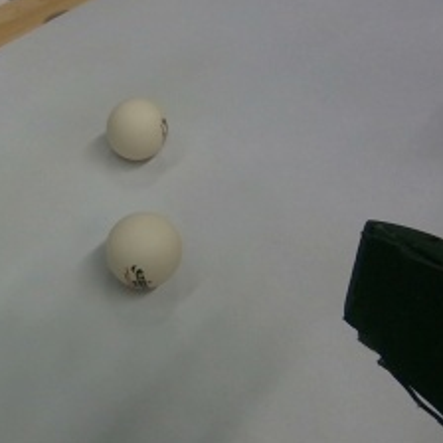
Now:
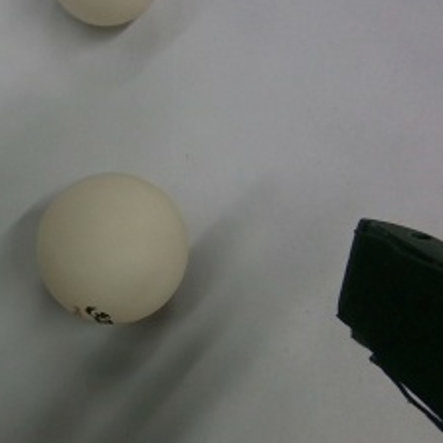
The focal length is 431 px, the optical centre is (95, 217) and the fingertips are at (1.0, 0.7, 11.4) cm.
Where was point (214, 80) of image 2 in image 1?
[199, 183]
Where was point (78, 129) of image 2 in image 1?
[121, 209]
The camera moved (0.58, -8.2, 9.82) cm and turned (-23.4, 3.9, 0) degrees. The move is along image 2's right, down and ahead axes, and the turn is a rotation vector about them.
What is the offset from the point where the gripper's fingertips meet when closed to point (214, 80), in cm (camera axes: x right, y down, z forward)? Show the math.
Match in image 1: (199, 183)
Lens distortion: small
Without the rotation = (199, 183) rotated by (23.4, -3.9, 0) degrees = (179, -9)
Parallax in y = -9 - 80 = -89 px
Pixels from centre = -9 - 217 = -226 px
Depth = (focal length · move down - pixels from centre · move ahead) / parallax = (431 · (-8.2) - (-226) · 9.82) / (-89) = (-3534.2 - (-2219.32)) / (-89) = -1314.88 / (-89) = 14.8 cm
Right of the camera = (x - centre x) · depth / focal length = (214 - 95) · 14.8 / 431 = 4.1 cm
Down from the camera = (y - centre y) · depth / focal length = (80 - 217) · 14.8 / 431 = -4.7 cm
From the fingertips = (right, down, depth) - fingertips = (4.1, -4.7, 14.8) - (1.0, 0.7, 11.4) = (3.1, -5.4, 3.4) cm
Is that point where the fingertips would close? no
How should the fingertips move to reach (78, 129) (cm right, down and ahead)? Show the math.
Match in image 1: (121, 209)
Lens distortion: small
Without the rotation = (121, 209) rotated by (23.4, -3.9, 0) degrees = (92, 21)
Parallax in y = 21 - 129 = -108 px
Pixels from centre = 21 - 217 = -196 px
Depth = (focal length · move down - pixels from centre · move ahead) / parallax = (431 · (-8.2) - (-196) · 9.82) / (-108) = (-3534.2 - (-1924.72)) / (-108) = -1609.48 / (-108) = 14.9 cm
Right of the camera = (x - centre x) · depth / focal length = (78 - 95) · 14.9 / 431 = -0.6 cm
Down from the camera = (y - centre y) · depth / focal length = (129 - 217) · 14.9 / 431 = -3.0 cm
From the fingertips = (right, down, depth) - fingertips = (-0.6, -3.0, 14.9) - (1.0, 0.7, 11.4) = (-1.6, -3.7, 3.5) cm
Is that point where the fingertips would close? no
